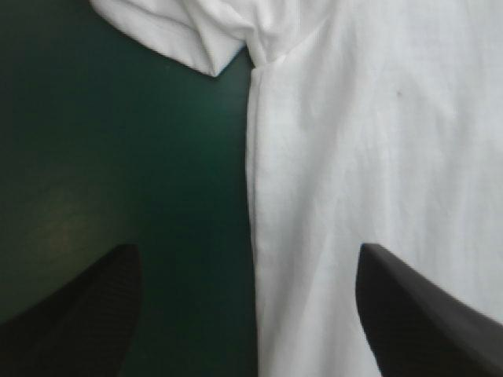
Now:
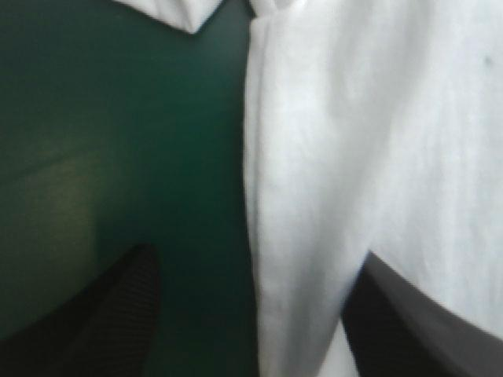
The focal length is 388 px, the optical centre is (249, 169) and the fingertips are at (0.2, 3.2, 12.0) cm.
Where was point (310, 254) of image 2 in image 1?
[291, 221]
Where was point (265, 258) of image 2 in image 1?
[260, 225]
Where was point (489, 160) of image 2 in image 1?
[406, 157]
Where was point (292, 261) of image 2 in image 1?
[280, 227]
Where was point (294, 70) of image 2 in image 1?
[277, 98]
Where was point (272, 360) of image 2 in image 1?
[266, 301]
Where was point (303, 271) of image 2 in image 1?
[287, 232]
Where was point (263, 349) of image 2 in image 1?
[260, 294]
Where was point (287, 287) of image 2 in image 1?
[276, 246]
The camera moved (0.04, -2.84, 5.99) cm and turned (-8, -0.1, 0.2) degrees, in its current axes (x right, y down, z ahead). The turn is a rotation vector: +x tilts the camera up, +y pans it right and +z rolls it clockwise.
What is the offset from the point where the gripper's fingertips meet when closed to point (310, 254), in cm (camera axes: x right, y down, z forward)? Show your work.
In image 1: (291, 221)
Lens distortion: small
With the camera's turn undone = (291, 221) rotated by (8, 0.1, -0.2) degrees = (291, 166)
Parallax in y = 166 - 254 = -88 px
Pixels from centre = 166 - 169 = -3 px
Depth = (focal length * move down - pixels from centre * move ahead) / parallax = (388 * (-2.84) - (-3) * 5.99) / (-88) = (-1101.92 - (-17.97)) / (-88) = -1083.95 / (-88) = 12.3 cm
Right of the camera = (x - centre x) * depth / focal length = (310 - 249) * 12.3 / 388 = 1.9 cm
Down from the camera = (y - centre y) * depth / focal length = (254 - 169) * 12.3 / 388 = 2.7 cm
Offset = (right, down, depth) - fingertips = (1.9, 2.7, 12.3) - (0.2, 3.2, 12.0) = (1.7, -0.5, 0.3) cm
Between the fingers? yes
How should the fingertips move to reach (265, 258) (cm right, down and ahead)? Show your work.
In image 1: (260, 225)
Lens distortion: small
With the camera's turn undone = (260, 225) rotated by (8, 0.1, -0.2) degrees = (261, 170)
Parallax in y = 170 - 258 = -88 px
Pixels from centre = 170 - 169 = 1 px
Depth = (focal length * move down - pixels from centre * move ahead) / parallax = (388 * (-2.84) - 1 * 5.99) / (-88) = (-1101.92 - 5.99) / (-88) = -1107.91 / (-88) = 12.6 cm
Right of the camera = (x - centre x) * depth / focal length = (265 - 249) * 12.6 / 388 = 0.5 cm
Down from the camera = (y - centre y) * depth / focal length = (258 - 169) * 12.6 / 388 = 2.9 cm
Offset = (right, down, depth) - fingertips = (0.5, 2.9, 12.6) - (0.2, 3.2, 12.0) = (0.3, -0.3, 0.6) cm
Between the fingers? maybe
